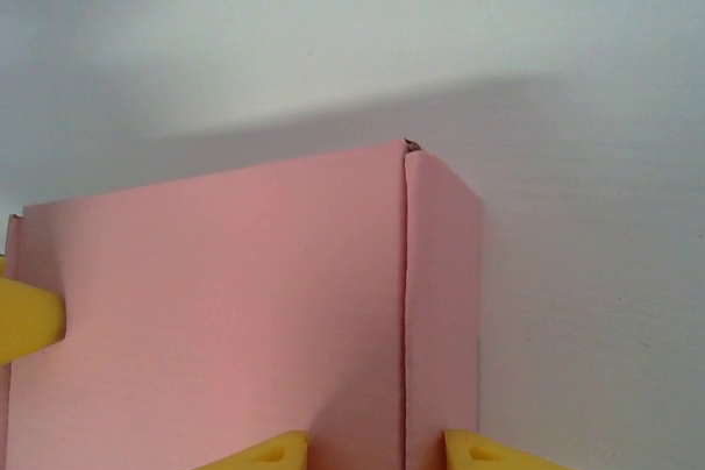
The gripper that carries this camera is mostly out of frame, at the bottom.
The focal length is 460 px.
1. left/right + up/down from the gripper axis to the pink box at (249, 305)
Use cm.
2.7 centimetres left, then 2.7 centimetres up.
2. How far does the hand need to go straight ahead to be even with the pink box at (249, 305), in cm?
1.4 centimetres.
